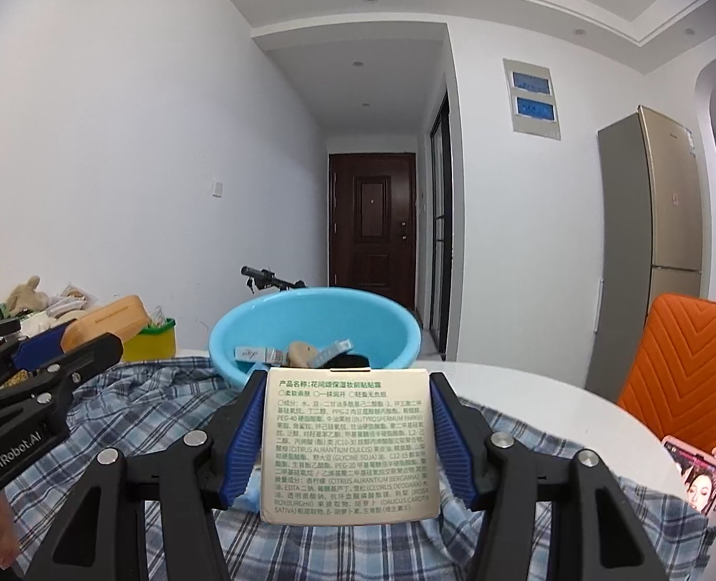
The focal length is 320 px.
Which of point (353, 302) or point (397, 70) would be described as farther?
point (397, 70)

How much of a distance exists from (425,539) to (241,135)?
1979 millimetres

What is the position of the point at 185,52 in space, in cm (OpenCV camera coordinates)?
(-74.8, -106.9, 94.4)

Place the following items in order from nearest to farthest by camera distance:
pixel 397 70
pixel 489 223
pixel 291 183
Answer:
pixel 489 223 → pixel 397 70 → pixel 291 183

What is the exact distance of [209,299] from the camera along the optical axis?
1440 millimetres

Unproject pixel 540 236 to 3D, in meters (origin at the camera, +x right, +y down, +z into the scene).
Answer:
(1.027, -0.304, 1.544)

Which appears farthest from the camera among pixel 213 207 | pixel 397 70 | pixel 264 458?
pixel 397 70

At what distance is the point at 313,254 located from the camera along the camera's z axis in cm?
360.2

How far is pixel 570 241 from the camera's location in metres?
1.52

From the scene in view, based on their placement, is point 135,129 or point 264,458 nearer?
point 264,458

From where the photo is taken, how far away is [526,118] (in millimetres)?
1434

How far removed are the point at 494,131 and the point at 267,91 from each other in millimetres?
1592

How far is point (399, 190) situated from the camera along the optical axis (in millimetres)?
4198

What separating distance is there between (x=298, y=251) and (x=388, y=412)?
2999 millimetres

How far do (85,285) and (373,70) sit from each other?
2591mm

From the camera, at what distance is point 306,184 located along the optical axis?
3145mm

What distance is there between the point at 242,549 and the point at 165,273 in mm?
1154

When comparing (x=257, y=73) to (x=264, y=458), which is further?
(x=257, y=73)

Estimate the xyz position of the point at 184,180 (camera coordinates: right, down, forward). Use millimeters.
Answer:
(-745, -483, 1161)

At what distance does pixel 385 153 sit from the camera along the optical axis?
13.561 feet

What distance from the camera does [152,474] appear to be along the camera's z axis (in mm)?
59

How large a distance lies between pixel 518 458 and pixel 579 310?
1997 mm

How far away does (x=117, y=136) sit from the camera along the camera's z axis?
28.46 inches
